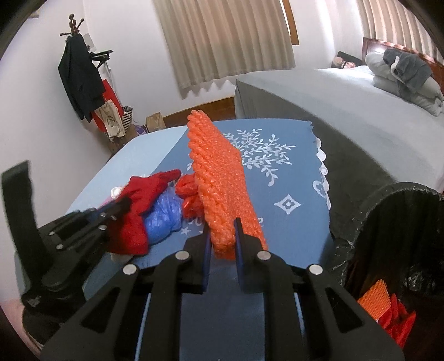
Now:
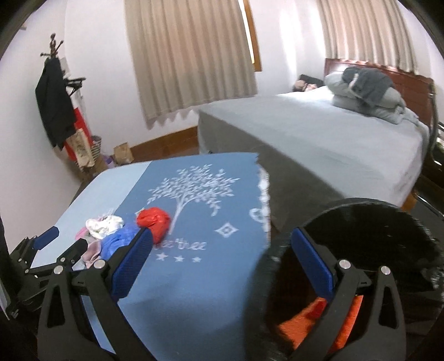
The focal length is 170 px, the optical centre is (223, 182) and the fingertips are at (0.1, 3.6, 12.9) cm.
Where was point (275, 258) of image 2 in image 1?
[350, 243]
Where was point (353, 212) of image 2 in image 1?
[414, 199]
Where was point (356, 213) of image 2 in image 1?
[417, 200]
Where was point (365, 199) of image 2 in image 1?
[424, 186]
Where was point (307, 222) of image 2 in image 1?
[379, 201]
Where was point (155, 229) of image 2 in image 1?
[203, 198]
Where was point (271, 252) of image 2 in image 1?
[347, 236]
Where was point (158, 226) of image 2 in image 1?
[204, 194]
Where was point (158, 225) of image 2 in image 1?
[205, 194]
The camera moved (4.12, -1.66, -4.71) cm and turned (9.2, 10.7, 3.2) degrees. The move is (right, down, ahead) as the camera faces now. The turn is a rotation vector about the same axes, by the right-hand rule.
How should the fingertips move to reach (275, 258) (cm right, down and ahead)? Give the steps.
Same point in image 1: (350, 243)
Lens distortion: too large to triangulate
Depth ~ 18.0 cm
Right of the camera ~ 6.2 cm
Down from the camera ~ 9.1 cm
Offset = (right, down, depth) - fingertips = (6.2, 9.1, 18.0) - (0.1, 3.6, 12.9) = (6.1, 5.5, 5.1) cm
Between the fingers? no
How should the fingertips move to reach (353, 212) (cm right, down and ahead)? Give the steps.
Same point in image 1: (414, 199)
Lens distortion: too large to triangulate
Depth ~ 21.5 cm
Right of the camera ~ 21.4 cm
Down from the camera ~ 5.0 cm
Offset = (right, down, depth) - fingertips = (21.4, 5.0, 21.5) - (0.1, 3.6, 12.9) = (21.3, 1.4, 8.6) cm
Between the fingers? no
